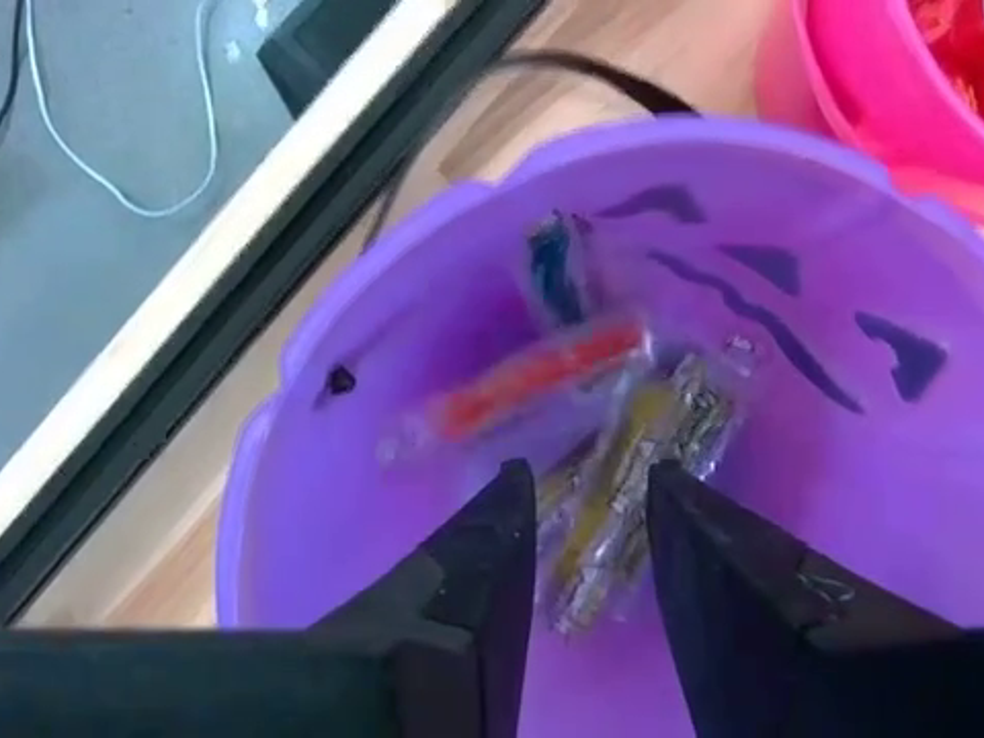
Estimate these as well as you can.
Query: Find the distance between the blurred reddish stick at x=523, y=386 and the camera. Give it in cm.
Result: 23.3 cm
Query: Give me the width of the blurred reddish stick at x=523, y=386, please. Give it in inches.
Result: 0.7 in
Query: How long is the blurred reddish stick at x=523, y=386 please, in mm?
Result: 83 mm
